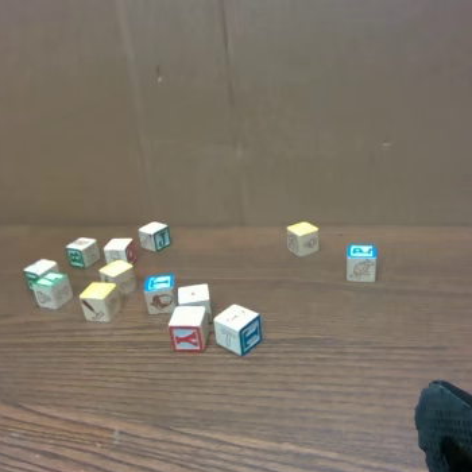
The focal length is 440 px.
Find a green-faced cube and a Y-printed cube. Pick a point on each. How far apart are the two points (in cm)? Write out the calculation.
Green-faced cube: pixel (154, 233), depth ≈ 59.7 cm
Y-printed cube: pixel (238, 321), depth ≈ 38.4 cm
Difference in the image plane ≈ 12.8 cm
Depth difference = 59.7 - 38.4 = 21.3 cm
Total distance = √(difference in the image plane² + depth difference²) = √(12.8² + 21.3²) = 24.9 cm
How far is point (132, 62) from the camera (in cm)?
60.0
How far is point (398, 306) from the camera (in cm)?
42.3
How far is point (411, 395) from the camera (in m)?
0.323
